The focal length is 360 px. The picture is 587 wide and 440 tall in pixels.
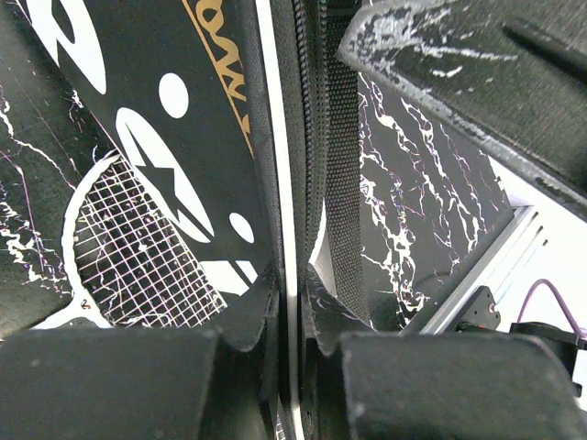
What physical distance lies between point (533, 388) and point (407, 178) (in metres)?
0.459

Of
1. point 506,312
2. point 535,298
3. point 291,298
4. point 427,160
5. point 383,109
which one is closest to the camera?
point 291,298

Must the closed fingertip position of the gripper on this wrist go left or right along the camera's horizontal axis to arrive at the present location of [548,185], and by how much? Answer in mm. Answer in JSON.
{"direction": "right", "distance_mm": 61}

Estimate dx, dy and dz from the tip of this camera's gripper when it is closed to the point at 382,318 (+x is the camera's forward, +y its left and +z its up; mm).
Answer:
(282, -107, -96)

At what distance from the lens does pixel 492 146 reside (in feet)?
0.278

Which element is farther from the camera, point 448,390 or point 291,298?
point 291,298

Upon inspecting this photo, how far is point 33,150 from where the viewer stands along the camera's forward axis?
259mm

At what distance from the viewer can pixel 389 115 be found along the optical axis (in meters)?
0.455

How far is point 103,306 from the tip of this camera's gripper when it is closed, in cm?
19.8

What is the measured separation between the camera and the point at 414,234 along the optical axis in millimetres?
468

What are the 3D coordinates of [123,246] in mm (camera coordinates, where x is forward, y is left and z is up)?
(284, 137, -18)

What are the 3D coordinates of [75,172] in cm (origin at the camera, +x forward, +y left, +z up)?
(27.3, 16.9, 3.9)

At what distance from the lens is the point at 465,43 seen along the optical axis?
7.9 cm

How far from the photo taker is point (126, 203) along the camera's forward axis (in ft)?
0.941

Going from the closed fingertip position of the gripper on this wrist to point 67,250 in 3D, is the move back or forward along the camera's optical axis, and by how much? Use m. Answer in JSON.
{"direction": "forward", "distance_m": 0.108}

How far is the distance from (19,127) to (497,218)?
24.33 inches

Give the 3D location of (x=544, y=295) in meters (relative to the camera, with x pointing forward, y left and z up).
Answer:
(0.643, -0.454, -0.131)

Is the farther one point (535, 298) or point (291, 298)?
point (535, 298)

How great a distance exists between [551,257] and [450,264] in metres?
0.306

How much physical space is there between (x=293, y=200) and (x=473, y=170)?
527mm

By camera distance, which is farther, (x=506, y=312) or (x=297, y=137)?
(x=506, y=312)

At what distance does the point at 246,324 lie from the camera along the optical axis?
0.081 m

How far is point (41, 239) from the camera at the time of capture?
0.259 m

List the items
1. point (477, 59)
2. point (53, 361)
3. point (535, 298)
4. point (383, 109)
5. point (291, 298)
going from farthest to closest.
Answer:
point (535, 298), point (383, 109), point (291, 298), point (477, 59), point (53, 361)

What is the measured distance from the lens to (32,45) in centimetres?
26.2

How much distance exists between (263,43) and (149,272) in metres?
0.250
